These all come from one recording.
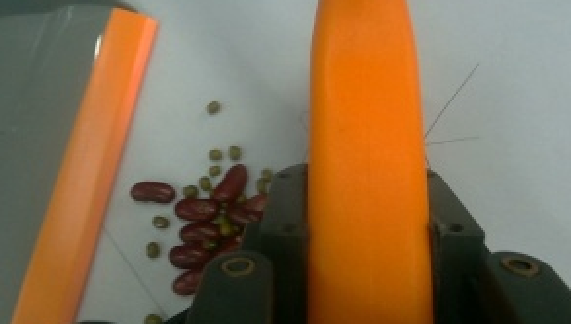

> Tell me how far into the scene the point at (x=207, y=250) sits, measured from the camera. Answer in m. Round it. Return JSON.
{"answer_m": 0.15}
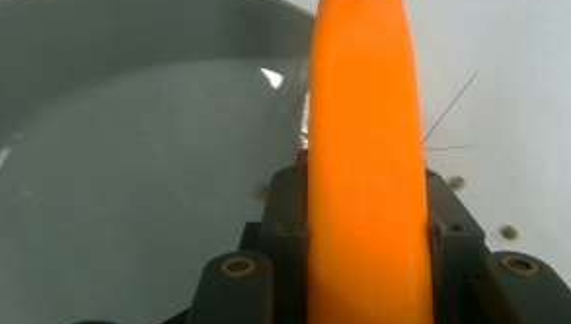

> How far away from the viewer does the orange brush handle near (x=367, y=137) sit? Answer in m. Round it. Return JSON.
{"answer_m": 0.08}
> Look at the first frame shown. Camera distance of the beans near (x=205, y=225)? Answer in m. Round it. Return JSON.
{"answer_m": 0.15}
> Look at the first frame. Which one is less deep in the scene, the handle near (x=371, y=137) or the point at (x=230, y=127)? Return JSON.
{"answer": "handle near (x=371, y=137)"}
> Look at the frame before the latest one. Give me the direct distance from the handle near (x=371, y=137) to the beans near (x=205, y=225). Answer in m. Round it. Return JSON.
{"answer_m": 0.08}
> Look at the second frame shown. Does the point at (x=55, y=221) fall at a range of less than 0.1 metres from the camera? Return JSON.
{"answer": false}
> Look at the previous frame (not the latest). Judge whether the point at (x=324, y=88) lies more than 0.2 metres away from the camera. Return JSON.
{"answer": false}
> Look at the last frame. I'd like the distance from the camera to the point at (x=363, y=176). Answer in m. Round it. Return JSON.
{"answer_m": 0.08}
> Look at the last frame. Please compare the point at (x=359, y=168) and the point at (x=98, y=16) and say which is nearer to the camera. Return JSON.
{"answer": "point at (x=359, y=168)"}
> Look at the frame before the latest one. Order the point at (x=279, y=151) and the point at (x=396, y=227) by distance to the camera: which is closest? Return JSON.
{"answer": "point at (x=396, y=227)"}
